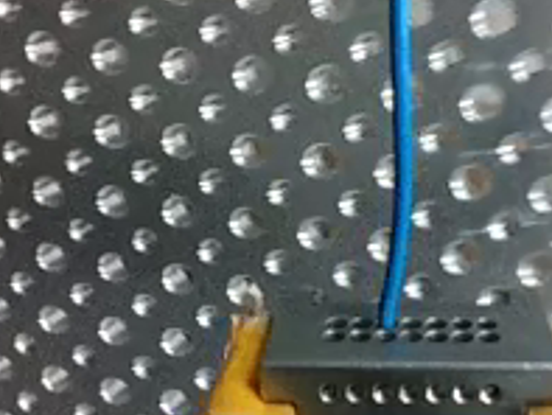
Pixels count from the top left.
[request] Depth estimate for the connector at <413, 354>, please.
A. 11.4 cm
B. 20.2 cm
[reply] A
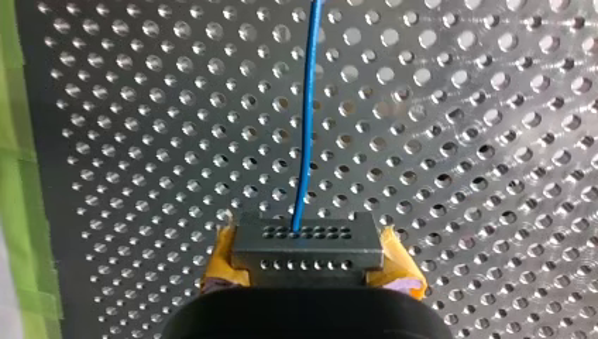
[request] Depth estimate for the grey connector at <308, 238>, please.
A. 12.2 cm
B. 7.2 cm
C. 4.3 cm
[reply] A
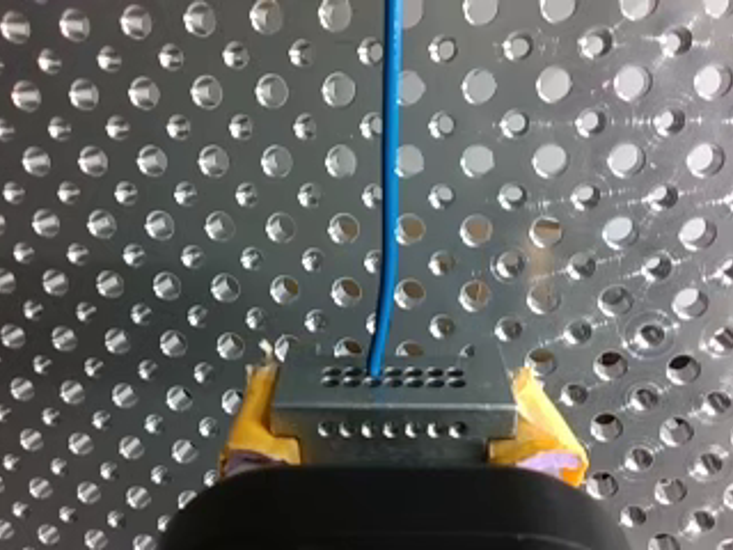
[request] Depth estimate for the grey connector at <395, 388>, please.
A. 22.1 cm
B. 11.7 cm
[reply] B
